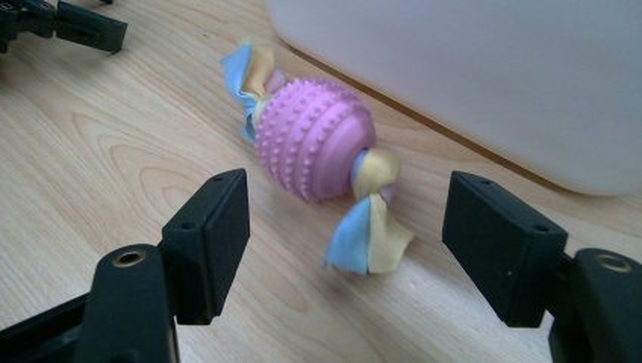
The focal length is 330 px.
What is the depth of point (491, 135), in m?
0.17
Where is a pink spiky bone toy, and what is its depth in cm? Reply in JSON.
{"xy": [308, 129], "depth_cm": 13.3}
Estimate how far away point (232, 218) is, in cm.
8.7
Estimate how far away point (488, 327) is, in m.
0.14
